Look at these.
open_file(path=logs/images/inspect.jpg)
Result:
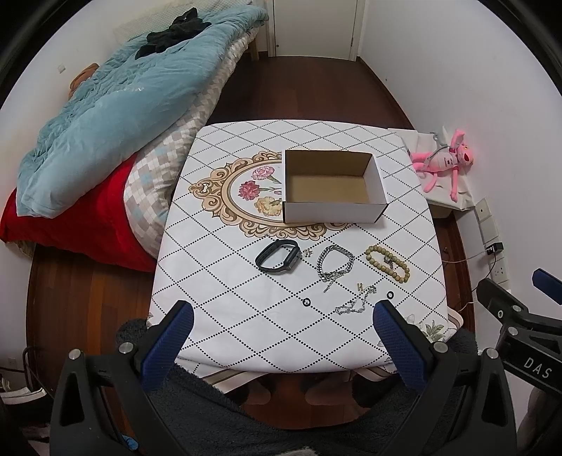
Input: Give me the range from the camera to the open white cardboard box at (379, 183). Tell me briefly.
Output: Roughly 0.342 m.
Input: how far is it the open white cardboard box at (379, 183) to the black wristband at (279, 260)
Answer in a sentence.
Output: It's about 0.222 m.
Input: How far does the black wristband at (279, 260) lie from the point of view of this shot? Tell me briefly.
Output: 0.356 m, roughly.
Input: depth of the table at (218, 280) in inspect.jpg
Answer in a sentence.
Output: It's roughly 0.344 m from the lens.
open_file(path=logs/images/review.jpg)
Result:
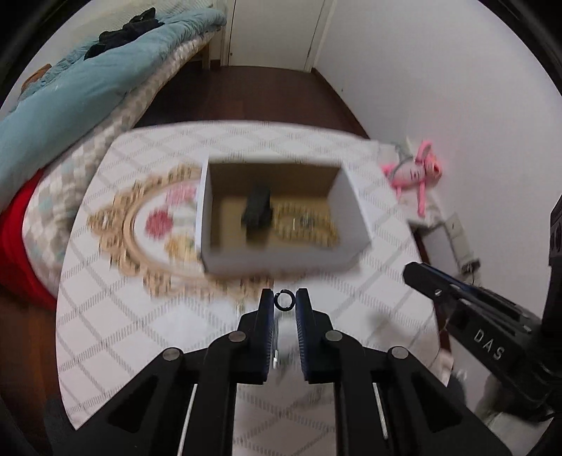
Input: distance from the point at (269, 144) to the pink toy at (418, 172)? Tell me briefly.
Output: Roughly 0.637 m in a straight line.
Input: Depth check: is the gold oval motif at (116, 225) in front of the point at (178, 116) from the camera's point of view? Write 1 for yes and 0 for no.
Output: 1
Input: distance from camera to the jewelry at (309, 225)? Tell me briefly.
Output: Roughly 0.285 m.
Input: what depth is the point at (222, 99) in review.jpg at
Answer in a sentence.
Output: It's about 1.173 m away.
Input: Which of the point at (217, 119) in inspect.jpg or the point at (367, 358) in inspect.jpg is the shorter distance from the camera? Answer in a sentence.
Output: The point at (367, 358) in inspect.jpg is closest.
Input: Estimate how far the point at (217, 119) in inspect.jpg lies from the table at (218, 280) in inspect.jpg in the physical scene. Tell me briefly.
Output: Close to 1.201 m.
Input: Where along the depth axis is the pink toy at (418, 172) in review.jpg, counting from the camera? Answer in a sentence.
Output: The pink toy at (418, 172) in review.jpg sits about 0.679 m away.
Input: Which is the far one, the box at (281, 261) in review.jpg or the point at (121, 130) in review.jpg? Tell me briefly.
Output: Probably the point at (121, 130) in review.jpg.
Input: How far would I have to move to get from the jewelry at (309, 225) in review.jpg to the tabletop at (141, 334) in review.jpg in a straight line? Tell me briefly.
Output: approx 0.250 m
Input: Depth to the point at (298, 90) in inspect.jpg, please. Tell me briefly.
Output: 1.293 m from the camera.
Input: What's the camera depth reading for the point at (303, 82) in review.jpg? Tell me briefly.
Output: Somewhere near 1.557 m.
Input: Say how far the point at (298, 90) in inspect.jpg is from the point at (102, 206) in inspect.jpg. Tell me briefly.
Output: About 1.463 m.
